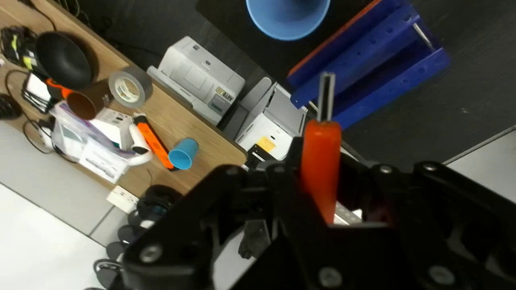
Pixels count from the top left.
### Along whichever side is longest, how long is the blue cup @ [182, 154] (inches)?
4.3 inches

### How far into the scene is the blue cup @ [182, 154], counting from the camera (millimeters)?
992 millimeters

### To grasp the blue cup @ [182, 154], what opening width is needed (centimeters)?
7.4 centimeters

